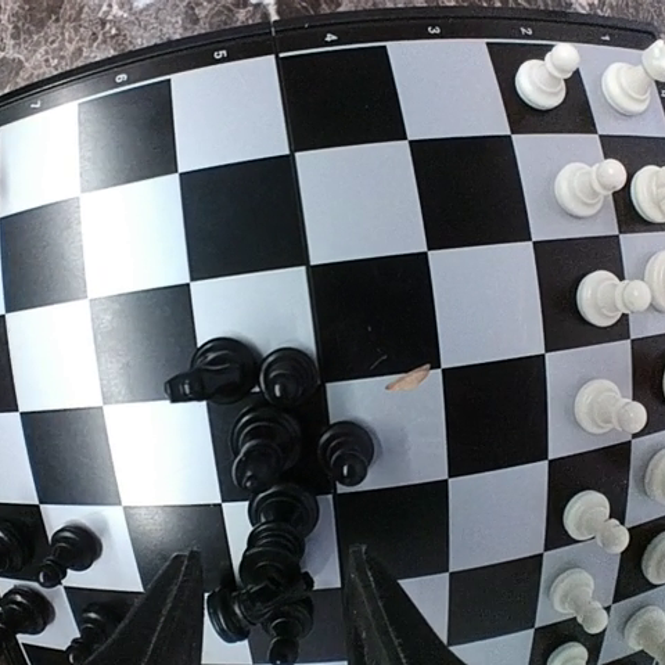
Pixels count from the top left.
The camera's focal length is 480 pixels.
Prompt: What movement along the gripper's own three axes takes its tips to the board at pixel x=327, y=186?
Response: right by 14 millimeters, up by 70 millimeters, forward by 65 millimeters

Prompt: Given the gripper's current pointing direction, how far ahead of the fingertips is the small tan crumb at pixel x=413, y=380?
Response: roughly 43 millimeters

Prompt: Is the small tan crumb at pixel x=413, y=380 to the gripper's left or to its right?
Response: right

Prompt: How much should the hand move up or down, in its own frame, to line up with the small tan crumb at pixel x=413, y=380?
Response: up by 23 millimeters

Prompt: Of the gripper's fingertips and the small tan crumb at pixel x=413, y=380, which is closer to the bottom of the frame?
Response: the gripper's fingertips

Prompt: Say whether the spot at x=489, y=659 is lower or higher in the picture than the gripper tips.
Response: lower

